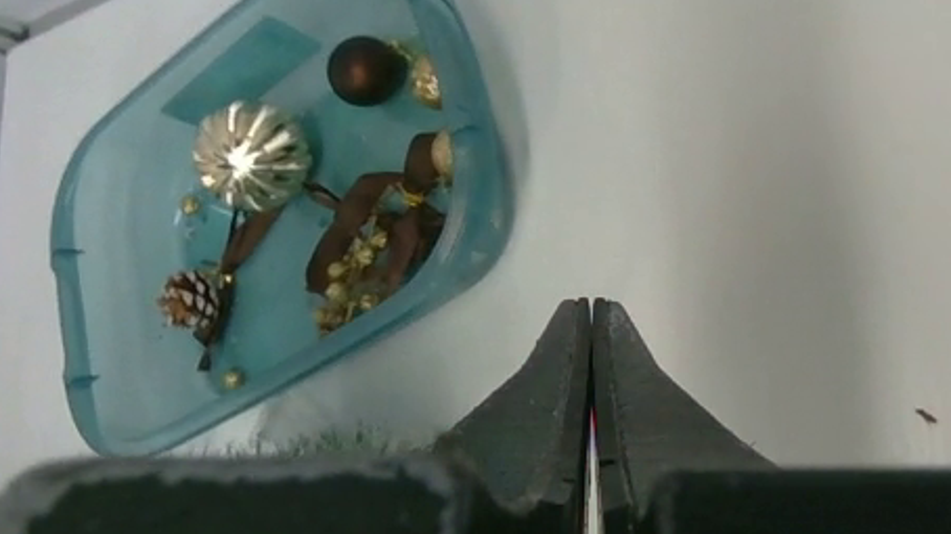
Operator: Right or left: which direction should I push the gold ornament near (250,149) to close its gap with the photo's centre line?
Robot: right
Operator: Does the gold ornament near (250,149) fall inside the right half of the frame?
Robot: no
